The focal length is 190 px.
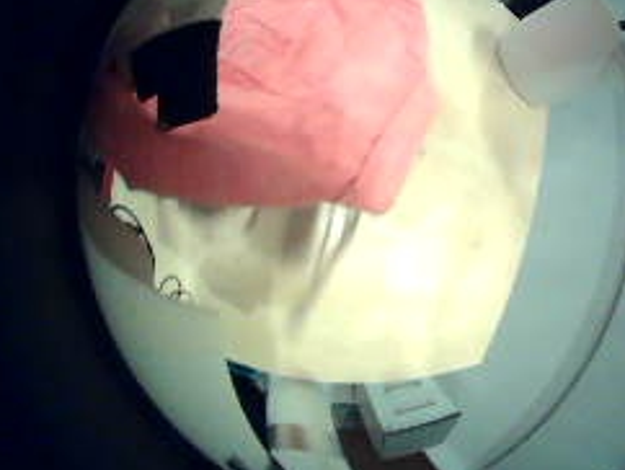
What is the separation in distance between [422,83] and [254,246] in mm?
256

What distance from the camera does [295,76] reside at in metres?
0.174

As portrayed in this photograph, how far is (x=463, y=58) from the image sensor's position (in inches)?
5.43

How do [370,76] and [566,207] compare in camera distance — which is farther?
[566,207]

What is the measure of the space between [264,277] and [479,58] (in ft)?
1.399

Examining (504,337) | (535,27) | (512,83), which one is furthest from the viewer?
(504,337)

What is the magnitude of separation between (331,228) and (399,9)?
11.83 inches

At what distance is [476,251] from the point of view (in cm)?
21.5

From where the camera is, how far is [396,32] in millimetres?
145

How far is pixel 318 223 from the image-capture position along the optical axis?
221 millimetres

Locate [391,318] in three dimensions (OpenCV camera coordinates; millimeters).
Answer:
(92, 117, 249)

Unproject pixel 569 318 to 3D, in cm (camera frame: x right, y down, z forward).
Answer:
(74.6, 40.0, 25.6)

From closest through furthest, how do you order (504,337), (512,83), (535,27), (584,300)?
(535,27)
(512,83)
(584,300)
(504,337)

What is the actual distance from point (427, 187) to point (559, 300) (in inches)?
29.26

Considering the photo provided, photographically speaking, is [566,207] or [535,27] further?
[566,207]

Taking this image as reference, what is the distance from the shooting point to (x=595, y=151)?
0.106 m

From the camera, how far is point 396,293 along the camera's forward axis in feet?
0.778

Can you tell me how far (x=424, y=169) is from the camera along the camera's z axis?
0.192 meters

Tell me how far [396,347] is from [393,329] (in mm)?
38

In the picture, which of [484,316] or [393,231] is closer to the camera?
[393,231]

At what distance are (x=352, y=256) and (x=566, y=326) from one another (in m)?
0.805

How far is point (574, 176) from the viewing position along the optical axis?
21.6 cm

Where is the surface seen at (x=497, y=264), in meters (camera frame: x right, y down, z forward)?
(0.275, 0.071, 0.219)
